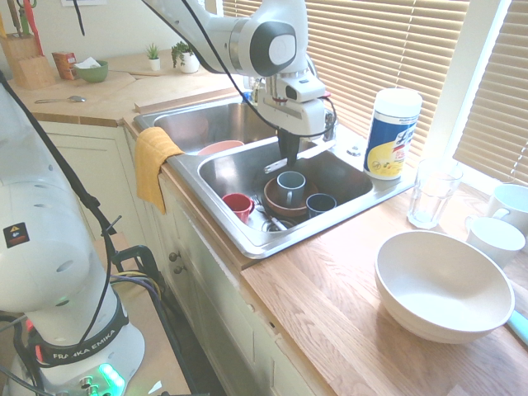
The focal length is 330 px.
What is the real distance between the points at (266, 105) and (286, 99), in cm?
9.1
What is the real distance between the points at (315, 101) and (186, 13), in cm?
26.4
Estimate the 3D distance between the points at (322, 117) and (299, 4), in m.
0.196
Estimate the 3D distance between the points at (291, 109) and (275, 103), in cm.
6.0
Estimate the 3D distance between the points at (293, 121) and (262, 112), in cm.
11.9
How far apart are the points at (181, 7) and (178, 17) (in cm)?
1.4
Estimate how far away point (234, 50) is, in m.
0.533
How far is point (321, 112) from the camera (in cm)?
61.9
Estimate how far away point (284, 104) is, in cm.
67.3
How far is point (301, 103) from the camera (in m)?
0.606
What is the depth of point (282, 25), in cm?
52.5
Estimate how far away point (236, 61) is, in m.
0.544
